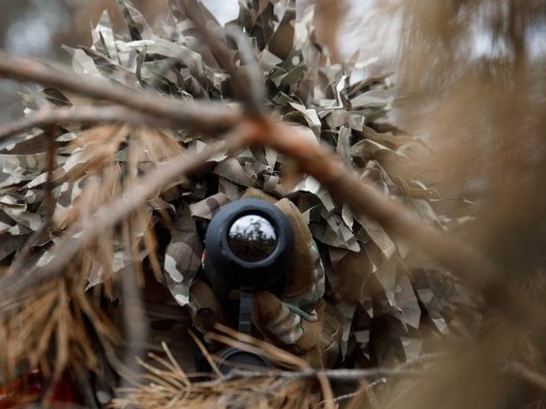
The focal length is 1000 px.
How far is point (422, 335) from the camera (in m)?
0.793
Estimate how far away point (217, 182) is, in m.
0.760
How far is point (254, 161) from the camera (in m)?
0.755
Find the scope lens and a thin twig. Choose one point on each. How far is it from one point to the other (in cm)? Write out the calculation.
Scope lens: pixel (252, 238), depth ~ 67.8 cm
Thin twig: pixel (65, 79), depth ~ 48.0 cm
Offset across the image ~ 11.8 cm
Depth offset = 67.8 - 48.0 = 19.8 cm
Straight-line distance = sqrt(offset across the image**2 + depth offset**2) = sqrt(11.8**2 + 19.8**2) = 23.0 cm
